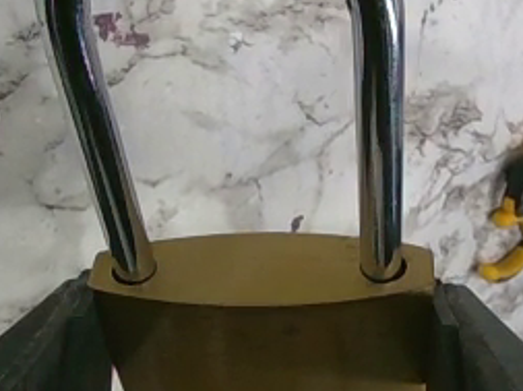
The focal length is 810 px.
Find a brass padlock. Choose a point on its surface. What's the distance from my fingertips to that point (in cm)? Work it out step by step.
Where the fingertips would meet: at (271, 301), depth ≈ 14.9 cm
Brass padlock: at (253, 342), depth ≈ 12.5 cm
Forward = object depth − fingertip depth = 12.5 − 14.9 = -2.4 cm
Right of the fingertips ≈ -0.2 cm
Down from the fingertips ≈ 0.3 cm
Total distance = √(forward² + right² + down²) = √((-2.4)² + (-0.2)² + 0.3²) = 2.4 cm
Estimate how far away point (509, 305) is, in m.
0.662
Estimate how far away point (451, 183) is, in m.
0.496
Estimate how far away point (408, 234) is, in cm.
47.3
